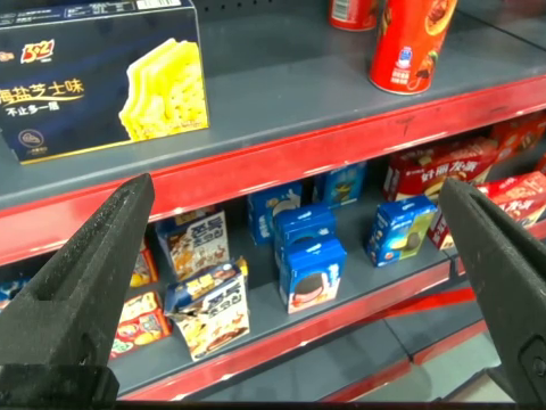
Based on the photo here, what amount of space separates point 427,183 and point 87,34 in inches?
30.65

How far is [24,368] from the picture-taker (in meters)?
0.061

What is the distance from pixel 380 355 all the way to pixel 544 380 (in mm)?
1036

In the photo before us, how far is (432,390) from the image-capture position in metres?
1.052

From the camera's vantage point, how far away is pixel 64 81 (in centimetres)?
20.1

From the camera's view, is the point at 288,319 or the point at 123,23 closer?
the point at 123,23

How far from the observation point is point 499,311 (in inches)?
3.73

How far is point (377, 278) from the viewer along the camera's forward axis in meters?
0.724

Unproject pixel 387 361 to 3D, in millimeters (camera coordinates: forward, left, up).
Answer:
(1006, -313, -428)

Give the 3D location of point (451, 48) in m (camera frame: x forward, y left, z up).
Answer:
(0.467, -0.224, 0.196)

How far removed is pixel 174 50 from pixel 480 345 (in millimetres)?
1273

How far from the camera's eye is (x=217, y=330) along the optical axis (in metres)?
0.581

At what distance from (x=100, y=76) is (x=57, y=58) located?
0.023 meters

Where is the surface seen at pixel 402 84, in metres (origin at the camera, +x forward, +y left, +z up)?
(0.362, -0.126, 0.116)

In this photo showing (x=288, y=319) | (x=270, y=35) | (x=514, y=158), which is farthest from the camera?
(x=514, y=158)

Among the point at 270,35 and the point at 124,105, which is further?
the point at 270,35

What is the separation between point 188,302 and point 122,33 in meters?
0.389

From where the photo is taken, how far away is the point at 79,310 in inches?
2.91

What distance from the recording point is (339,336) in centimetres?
103.1

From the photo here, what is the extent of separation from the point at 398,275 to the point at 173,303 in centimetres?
44.8

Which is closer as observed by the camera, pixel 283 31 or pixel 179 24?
pixel 179 24

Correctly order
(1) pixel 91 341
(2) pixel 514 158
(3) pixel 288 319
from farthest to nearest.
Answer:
(2) pixel 514 158 → (3) pixel 288 319 → (1) pixel 91 341

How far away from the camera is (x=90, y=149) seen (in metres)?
0.231
